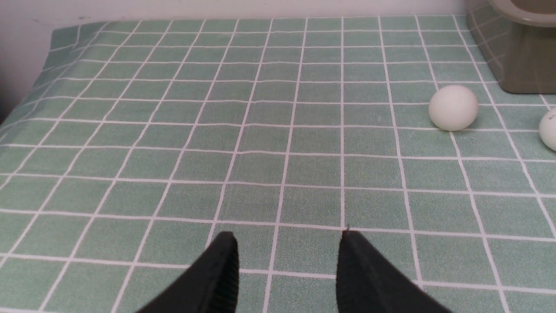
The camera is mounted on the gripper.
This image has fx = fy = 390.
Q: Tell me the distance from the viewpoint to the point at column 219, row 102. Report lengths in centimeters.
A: 41.4 centimeters.
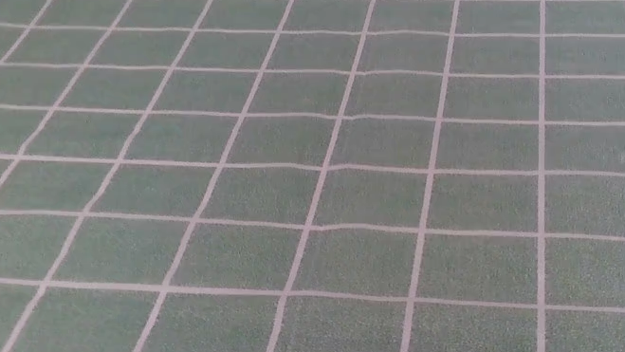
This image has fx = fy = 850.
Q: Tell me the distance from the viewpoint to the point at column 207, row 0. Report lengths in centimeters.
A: 52.0 centimeters.
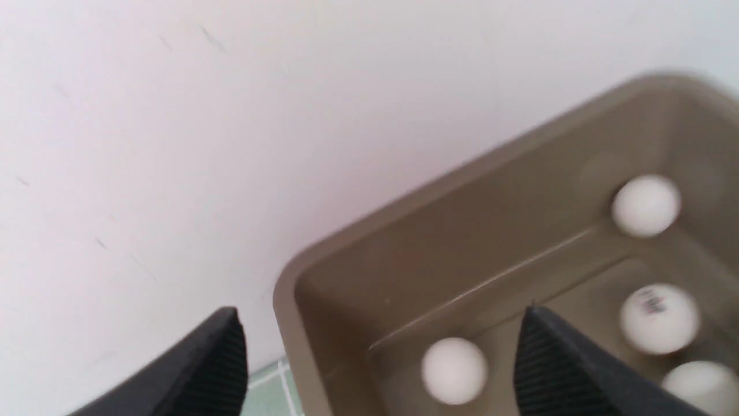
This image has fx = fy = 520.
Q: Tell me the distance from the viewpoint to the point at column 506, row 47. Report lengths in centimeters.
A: 27.4 centimeters.
